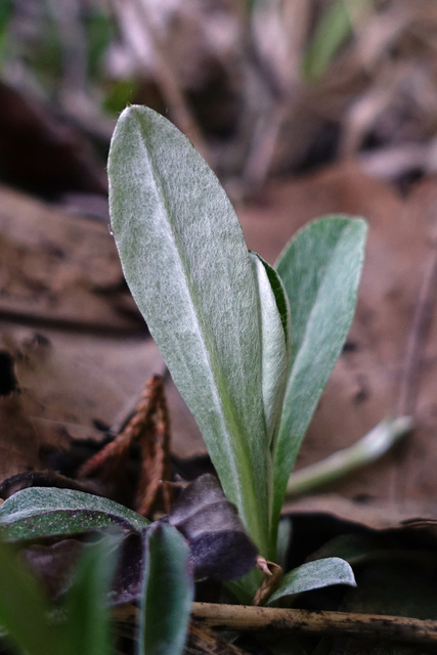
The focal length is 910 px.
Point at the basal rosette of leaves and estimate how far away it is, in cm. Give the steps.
Location: (231, 309)
Edge pixels: (148, 110), (274, 558)
Size in the image = √((274 − 148)² + (558 − 110)²) = 465 px
Actual size ≈ 4.7 cm
Depth = focal length × actual size / size in the image = 910 × 4.7 / 465 = 9.2 cm
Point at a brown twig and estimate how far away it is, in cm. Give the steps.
Location: (149, 446)
Edge pixels: (136, 510), (158, 376)
Size in the image = √((158 − 136)² + (510 − 376)²) = 136 px
Actual size ≈ 1.6 cm
Depth = focal length × actual size / size in the image = 910 × 1.6 / 136 = 10.7 cm
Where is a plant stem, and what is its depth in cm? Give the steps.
Location: (349, 456)
Edge pixels: (286, 493), (410, 422)
Size in the image = √((410 − 286)² + (493 − 422)²) = 143 px
Actual size ≈ 2.0 cm
Depth = focal length × actual size / size in the image = 910 × 2.0 / 143 = 12.7 cm
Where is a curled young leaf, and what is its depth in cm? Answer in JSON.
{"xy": [313, 577], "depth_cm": 8.8}
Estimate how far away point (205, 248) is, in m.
0.092
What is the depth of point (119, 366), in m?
0.129
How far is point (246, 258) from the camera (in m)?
0.091
